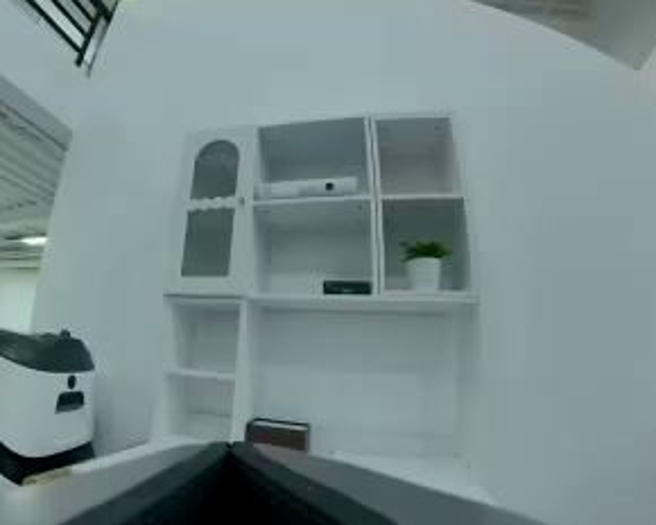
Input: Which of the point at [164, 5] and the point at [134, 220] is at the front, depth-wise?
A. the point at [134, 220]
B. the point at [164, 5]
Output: A. the point at [134, 220]
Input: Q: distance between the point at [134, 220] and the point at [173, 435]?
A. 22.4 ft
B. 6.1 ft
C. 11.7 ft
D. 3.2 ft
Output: D. 3.2 ft
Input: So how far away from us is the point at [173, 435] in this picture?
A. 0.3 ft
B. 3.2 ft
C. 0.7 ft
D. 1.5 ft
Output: B. 3.2 ft
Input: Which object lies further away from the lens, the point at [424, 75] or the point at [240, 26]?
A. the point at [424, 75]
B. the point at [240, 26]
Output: B. the point at [240, 26]
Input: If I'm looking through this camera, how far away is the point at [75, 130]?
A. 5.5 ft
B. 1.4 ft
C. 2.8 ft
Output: A. 5.5 ft
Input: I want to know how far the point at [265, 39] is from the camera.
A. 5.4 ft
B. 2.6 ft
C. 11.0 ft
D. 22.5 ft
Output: A. 5.4 ft
